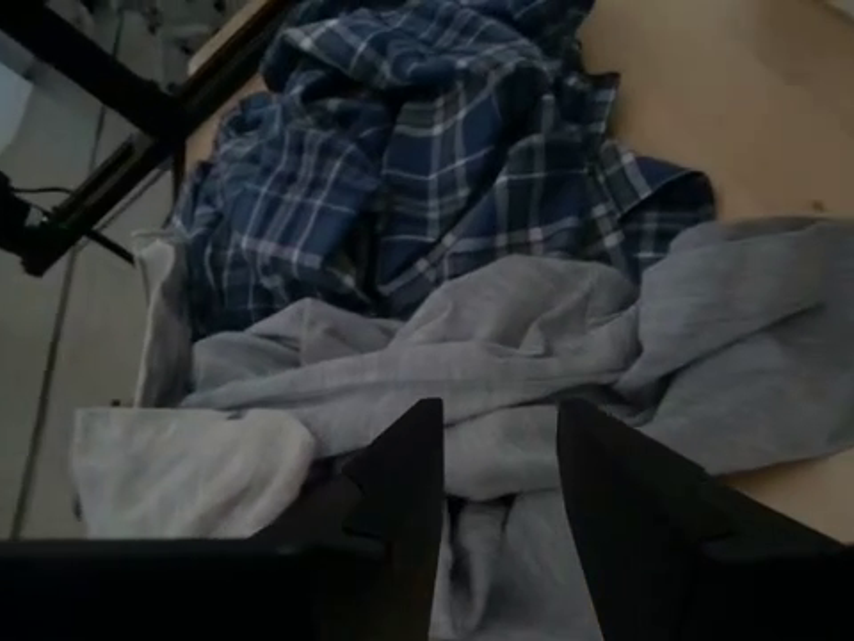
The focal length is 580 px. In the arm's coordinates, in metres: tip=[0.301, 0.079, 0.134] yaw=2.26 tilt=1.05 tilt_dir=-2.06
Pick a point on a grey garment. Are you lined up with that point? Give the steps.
Grey garment: at (673, 339)
Going straight down, the gripper lands at: (692, 546)
Gap right in the image ≈ 0.020 m (measured parallel to the ground, though from here the point appears left of the landing spot)
Gap up in the image ≈ 0.055 m
Image right, in the arm's axes = (cos(yaw), sin(yaw)) = (cos(2.26), sin(2.26)) = (-0.636, 0.772)
Image up, in the arm's axes = (-sin(yaw), cos(yaw)) = (-0.772, -0.636)
Move = gap right * image right + gap up * image up = 0.020 * (-0.636, 0.772) + 0.055 * (-0.772, -0.636) = (-0.055, -0.020) m
Goal = tip + move = (0.301, 0.079) + (-0.055, -0.020) = (0.246, 0.059) m
Length of the move = sqrt((-0.055)^2 + (-0.020)^2) = 0.059 m
Lined up (within 0.02 m)? 0.059 >= 0.02, so no
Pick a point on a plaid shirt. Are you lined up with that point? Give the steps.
Plaid shirt: at (404, 145)
Going straight down, the gripper lands at: (692, 546)
Gap right in the image ≈ -0.085 m
Gap up in the image ≈ 0.199 m
Image right, in the arm's axes = (cos(yaw), sin(yaw)) = (cos(2.26), sin(2.26)) = (-0.636, 0.772)
Image up, in the arm's axes = (-sin(yaw), cos(yaw)) = (-0.772, -0.636)
Move = gap right * image right + gap up * image up = -0.085 * (-0.636, 0.772) + 0.199 * (-0.772, -0.636) = (-0.100, -0.192) m
Goal = tip + move = (0.301, 0.079) + (-0.100, -0.192) = (0.201, -0.113) m
Length of the move = sqrt((-0.100)^2 + (-0.192)^2) = 0.216 m
Lined up (within 0.02 m)? 0.216 >= 0.02, so no
